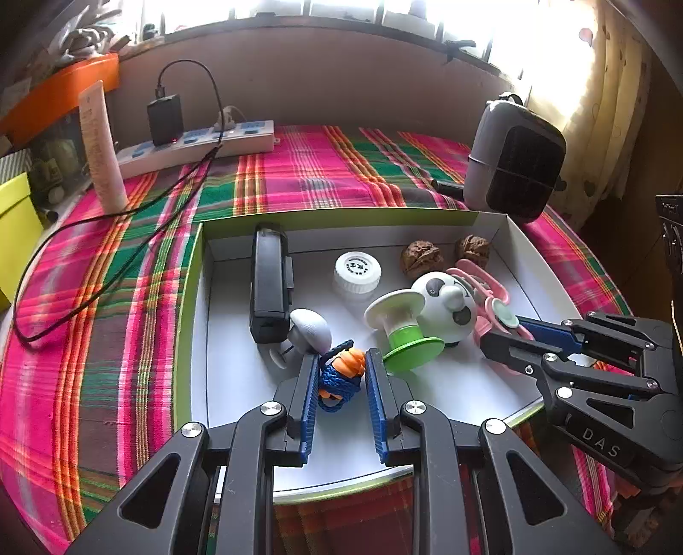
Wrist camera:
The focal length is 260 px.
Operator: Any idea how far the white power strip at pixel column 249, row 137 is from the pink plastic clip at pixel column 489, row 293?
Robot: 0.303 m
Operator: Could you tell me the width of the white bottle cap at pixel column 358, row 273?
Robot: 0.026 m
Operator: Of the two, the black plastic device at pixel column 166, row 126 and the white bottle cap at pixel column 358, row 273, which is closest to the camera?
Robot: the white bottle cap
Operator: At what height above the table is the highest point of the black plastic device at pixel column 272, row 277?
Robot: 0.030 m
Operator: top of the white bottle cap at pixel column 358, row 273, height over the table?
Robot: 0.021 m
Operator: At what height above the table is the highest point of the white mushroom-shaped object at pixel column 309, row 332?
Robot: 0.026 m
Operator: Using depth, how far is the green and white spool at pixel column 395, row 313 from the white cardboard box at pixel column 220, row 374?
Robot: 0.092 m
